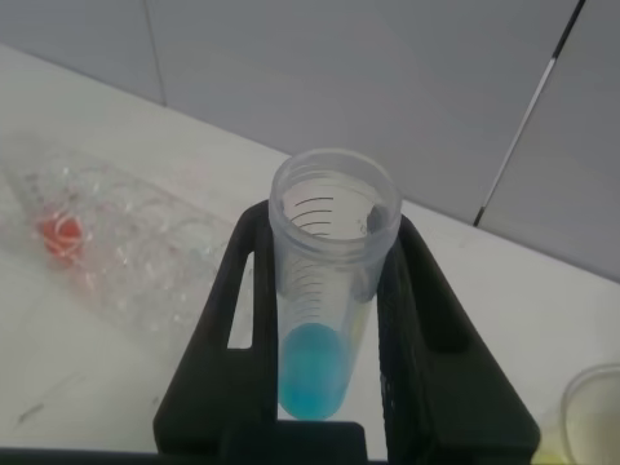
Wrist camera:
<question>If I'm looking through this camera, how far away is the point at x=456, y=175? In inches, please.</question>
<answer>around 15.3 in</answer>
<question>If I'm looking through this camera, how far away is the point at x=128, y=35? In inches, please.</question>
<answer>around 19.3 in</answer>
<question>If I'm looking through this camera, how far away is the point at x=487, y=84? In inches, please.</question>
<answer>around 12.9 in</answer>
